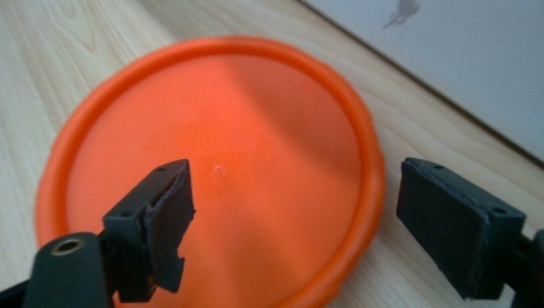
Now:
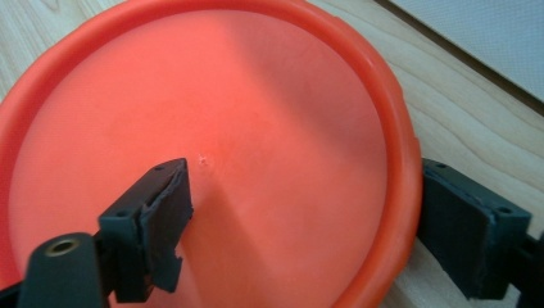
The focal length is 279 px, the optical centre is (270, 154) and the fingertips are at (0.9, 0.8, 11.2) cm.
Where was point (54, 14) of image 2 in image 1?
[91, 53]
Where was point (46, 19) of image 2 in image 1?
[85, 57]
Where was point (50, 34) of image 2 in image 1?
[88, 68]
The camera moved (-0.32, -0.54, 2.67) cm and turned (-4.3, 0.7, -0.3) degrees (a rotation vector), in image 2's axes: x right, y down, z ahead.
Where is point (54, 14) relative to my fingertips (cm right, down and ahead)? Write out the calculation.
In image 1: (91, 53)
Lens distortion: small
Corrected for the turn = (91, 53) rotated by (4.3, -0.7, 0.3) degrees = (81, 27)
Shift in x = 81 - 54 = 27 px
Pixels from centre = 81 - 270 = -189 px
Depth = (focal length * move right - pixels from centre * move ahead) / shift = (279 * (-0.32) - (-189) * 2.67) / 27 = (-89.28 - (-504.63)) / 27 = 415.35 / 27 = 15.4 cm
Right of the camera = (x - centre x) * depth / focal length = (54 - 270) * 15.4 / 279 = -11.9 cm
Down from the camera = (y - centre y) * depth / focal length = (14 - 154) * 15.4 / 279 = -7.7 cm
Offset = (right, down, depth) - fingertips = (-11.9, -7.7, 15.4) - (0.9, 0.8, 11.2) = (-12.8, -8.5, 4.2) cm
Is that point where the fingertips would close? no
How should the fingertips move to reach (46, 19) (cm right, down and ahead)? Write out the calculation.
In image 1: (85, 57)
Lens distortion: small
Corrected for the turn = (85, 57) rotated by (4.3, -0.7, 0.3) degrees = (75, 31)
Shift in x = 75 - 46 = 29 px
Pixels from centre = 75 - 270 = -195 px
Depth = (focal length * move right - pixels from centre * move ahead) / shift = (279 * (-0.32) - (-195) * 2.67) / 29 = (-89.28 - (-520.65)) / 29 = 431.37 / 29 = 14.9 cm
Right of the camera ≈ -12.1 cm
Down from the camera ≈ -7.3 cm
Offset = (right, down, depth) - fingertips = (-12.1, -7.3, 14.9) - (0.9, 0.8, 11.2) = (-13.0, -8.1, 3.7) cm
Is that point where the fingertips would close? no
